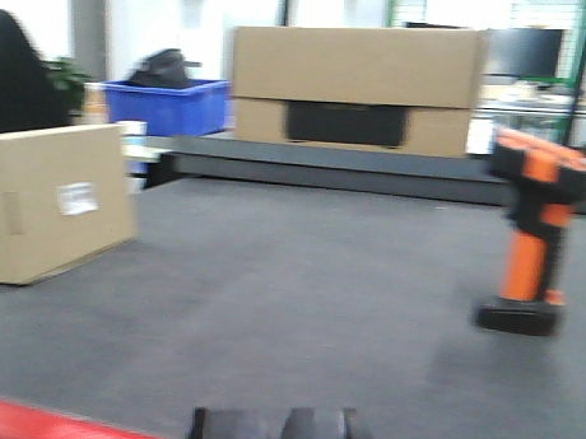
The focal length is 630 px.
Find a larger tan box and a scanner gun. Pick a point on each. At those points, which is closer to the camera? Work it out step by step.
Larger tan box: at (354, 92), depth: about 115.9 cm
Scanner gun: at (533, 228), depth: about 53.5 cm
Compare the depths: 53.5 < 115.9
Closer: scanner gun
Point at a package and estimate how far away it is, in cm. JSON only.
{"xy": [43, 204], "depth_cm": 69.8}
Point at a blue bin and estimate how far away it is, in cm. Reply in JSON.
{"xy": [163, 103], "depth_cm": 202.4}
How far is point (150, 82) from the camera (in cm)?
205.6
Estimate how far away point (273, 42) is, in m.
1.179
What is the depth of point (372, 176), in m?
1.174
